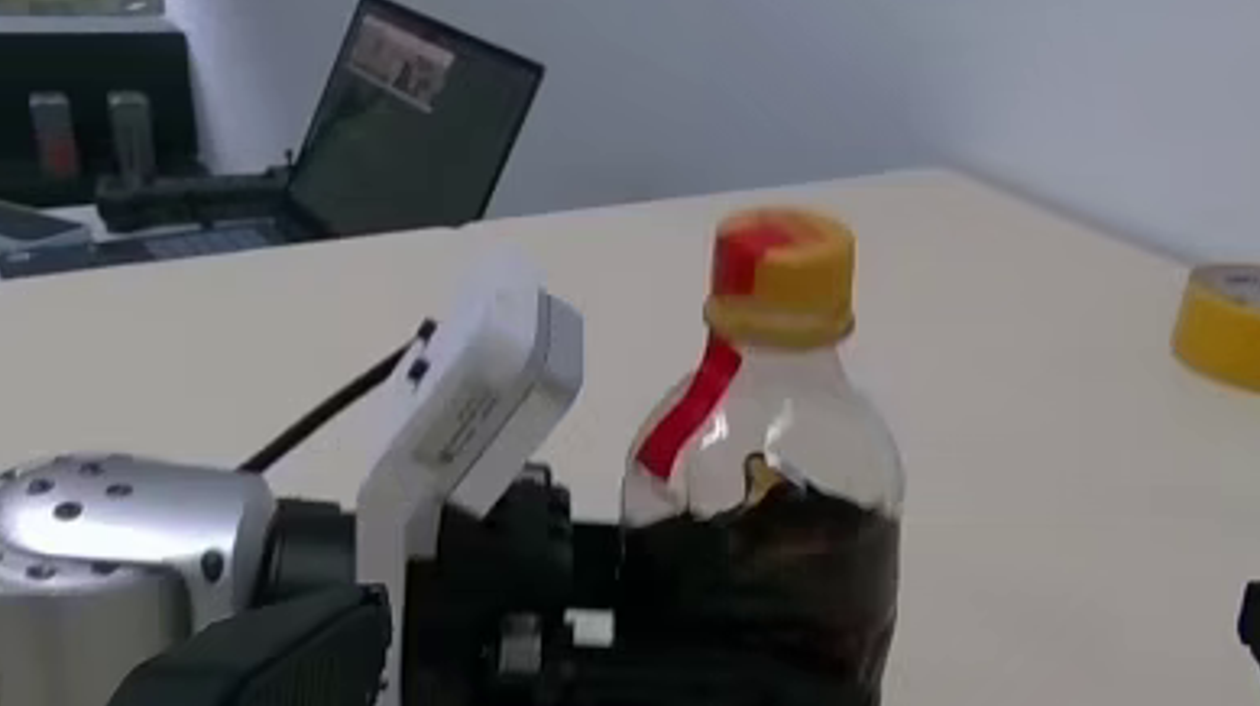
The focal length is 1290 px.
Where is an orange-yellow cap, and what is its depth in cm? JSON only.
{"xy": [785, 260], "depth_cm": 25.5}
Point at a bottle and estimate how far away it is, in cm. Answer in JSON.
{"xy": [762, 477], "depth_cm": 27.1}
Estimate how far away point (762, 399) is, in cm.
27.2
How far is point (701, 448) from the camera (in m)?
0.275
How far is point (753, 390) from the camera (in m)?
0.272
